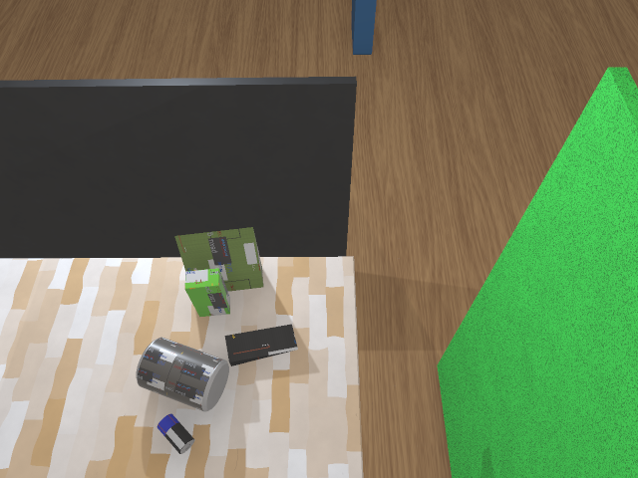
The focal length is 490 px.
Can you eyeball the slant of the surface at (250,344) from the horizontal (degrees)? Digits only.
10
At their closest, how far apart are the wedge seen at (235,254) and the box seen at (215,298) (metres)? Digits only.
0.011
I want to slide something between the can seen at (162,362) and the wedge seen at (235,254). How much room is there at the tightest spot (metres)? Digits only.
0.097
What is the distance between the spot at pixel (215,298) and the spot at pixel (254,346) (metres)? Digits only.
0.094
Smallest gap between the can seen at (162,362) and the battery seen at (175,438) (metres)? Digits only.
0.019
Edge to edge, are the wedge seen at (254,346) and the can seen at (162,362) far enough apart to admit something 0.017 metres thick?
nope
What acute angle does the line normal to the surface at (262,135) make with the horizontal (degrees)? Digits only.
0
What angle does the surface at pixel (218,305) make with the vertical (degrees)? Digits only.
0
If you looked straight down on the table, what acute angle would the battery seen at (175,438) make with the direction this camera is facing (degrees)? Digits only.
46
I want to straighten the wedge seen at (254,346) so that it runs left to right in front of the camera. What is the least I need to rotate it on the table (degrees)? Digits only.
15
